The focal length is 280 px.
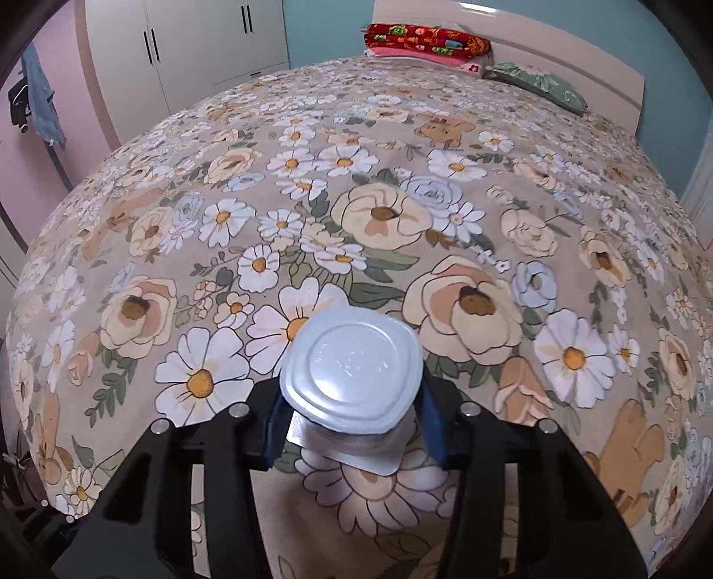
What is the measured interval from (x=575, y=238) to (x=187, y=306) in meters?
0.379

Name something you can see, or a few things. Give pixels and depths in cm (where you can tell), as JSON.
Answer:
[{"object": "white plastic cup", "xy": [354, 369], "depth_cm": 8.7}, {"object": "green pillow", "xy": [539, 84]}, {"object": "headboard", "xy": [601, 67]}]

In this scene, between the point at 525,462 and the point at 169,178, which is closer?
the point at 525,462

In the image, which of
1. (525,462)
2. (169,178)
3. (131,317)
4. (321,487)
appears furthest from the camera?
(169,178)

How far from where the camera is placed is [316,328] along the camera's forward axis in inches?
3.79

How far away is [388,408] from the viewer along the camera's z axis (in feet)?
0.267

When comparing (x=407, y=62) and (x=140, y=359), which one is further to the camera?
(x=407, y=62)

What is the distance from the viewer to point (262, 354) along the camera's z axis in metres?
0.164

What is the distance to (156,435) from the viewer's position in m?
0.057

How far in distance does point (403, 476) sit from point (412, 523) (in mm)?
28

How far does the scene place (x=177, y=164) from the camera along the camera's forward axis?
365 millimetres

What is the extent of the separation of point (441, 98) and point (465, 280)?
0.630 metres

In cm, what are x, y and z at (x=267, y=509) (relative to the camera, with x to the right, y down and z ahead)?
(-4.6, 11.7, 10.7)

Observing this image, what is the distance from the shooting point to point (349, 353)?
0.089 m

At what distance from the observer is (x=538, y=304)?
0.176 meters

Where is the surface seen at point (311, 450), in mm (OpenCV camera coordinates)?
(-22, 84, 126)

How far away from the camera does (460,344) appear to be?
162 mm

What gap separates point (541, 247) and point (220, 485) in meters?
0.278
